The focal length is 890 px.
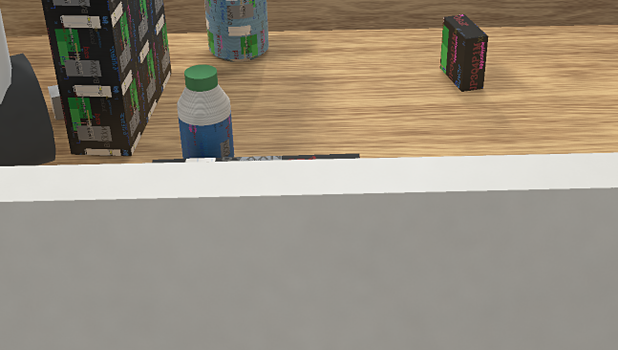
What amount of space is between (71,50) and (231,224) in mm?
620

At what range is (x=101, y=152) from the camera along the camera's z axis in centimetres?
90.4

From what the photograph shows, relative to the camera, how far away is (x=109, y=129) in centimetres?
88.8

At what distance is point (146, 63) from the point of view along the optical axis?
0.949 meters

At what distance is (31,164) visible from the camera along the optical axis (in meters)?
0.733

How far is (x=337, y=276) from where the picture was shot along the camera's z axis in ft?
0.933

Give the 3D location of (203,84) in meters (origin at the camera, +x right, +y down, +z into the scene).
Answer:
(-0.096, -0.082, 0.816)

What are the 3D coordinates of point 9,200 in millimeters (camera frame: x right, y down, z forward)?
(-90, 8, 268)

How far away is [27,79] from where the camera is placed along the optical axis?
27.83 inches

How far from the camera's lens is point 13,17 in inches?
52.86

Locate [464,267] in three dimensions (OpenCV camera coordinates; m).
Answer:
(0.050, 0.029, 0.283)

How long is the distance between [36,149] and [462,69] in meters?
0.487

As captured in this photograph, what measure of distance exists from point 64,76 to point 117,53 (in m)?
0.059

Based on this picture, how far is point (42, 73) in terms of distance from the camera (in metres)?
1.069

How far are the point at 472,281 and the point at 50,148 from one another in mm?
513

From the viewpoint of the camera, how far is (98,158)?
0.903 m
